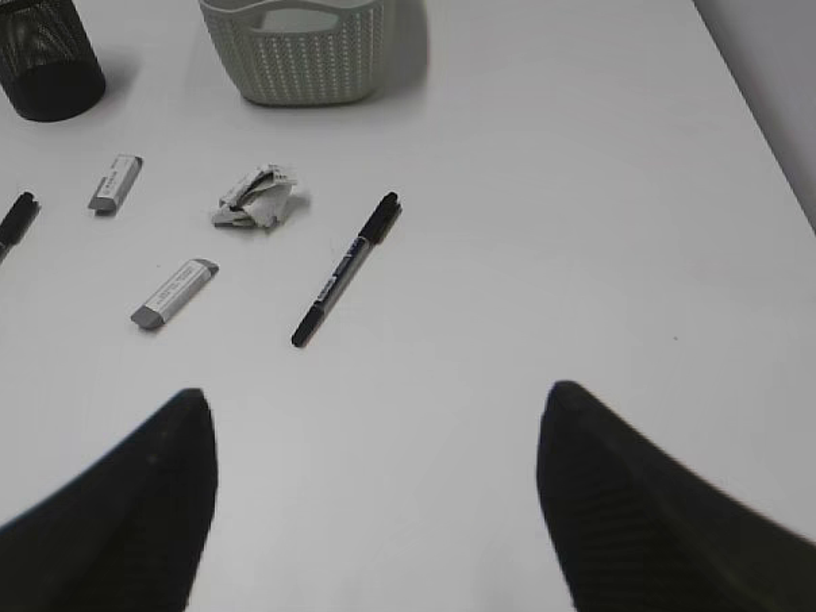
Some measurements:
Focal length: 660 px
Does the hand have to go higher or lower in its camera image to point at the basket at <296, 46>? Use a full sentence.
In image space, the end effector points at the basket at <296, 46> after moving up.

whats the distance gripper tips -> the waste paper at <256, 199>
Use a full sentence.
The waste paper at <256, 199> lies roughly 353 millimeters from the fingertips.

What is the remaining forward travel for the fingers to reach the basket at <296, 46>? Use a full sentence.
Along the tool axis, the basket at <296, 46> sits beyond the tool tip by 429 millimeters.

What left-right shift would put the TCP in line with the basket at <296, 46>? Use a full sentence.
To be in line with the basket at <296, 46>, the fingertips should slide 54 millimeters left.

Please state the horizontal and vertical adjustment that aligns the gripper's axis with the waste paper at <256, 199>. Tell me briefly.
Shift 78 millimeters left and 51 millimeters down.

